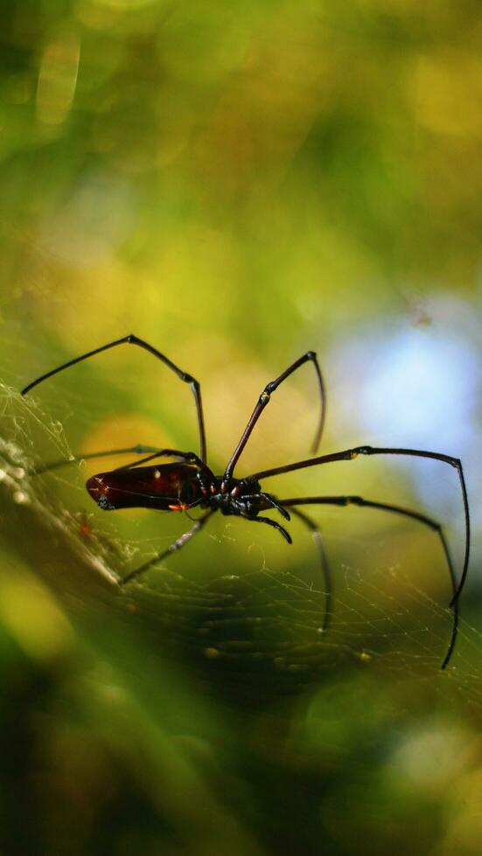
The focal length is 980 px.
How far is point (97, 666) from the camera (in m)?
0.23
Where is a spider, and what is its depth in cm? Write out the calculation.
Position in the image: (249, 488)
Opposite edges: (22, 394), (466, 537)
Apparent span = sqrt((466 - 22)^2 + (537 - 394)^2) = 466 px
Real span ≈ 10.0 cm
Depth = focal length * real span / apparent span = 980 * 10.0 / 466 = 21.0 cm
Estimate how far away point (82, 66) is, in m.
0.26
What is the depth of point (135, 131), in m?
0.28
